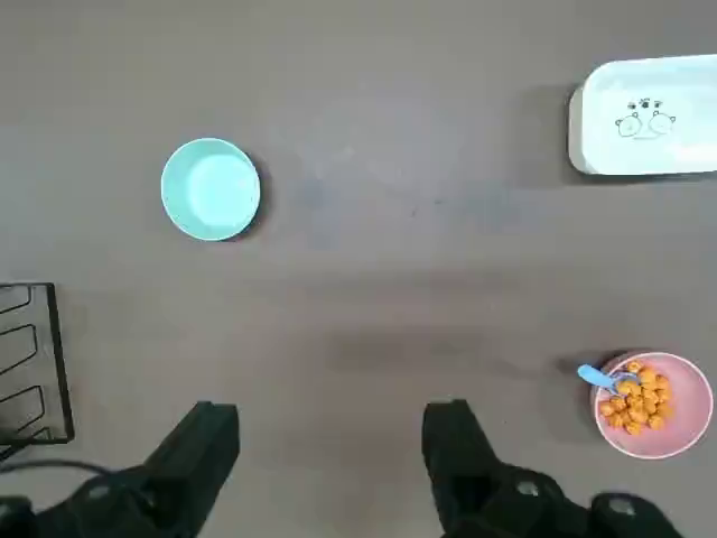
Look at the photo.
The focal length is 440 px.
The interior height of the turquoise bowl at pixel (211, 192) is 3.8 centimetres.
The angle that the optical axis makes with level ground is 82 deg.
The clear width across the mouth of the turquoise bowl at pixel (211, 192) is 11.2 centimetres.
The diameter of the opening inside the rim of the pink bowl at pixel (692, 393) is 12.8 centimetres.
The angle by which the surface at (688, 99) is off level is 2 deg.
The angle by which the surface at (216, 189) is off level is 1 deg.
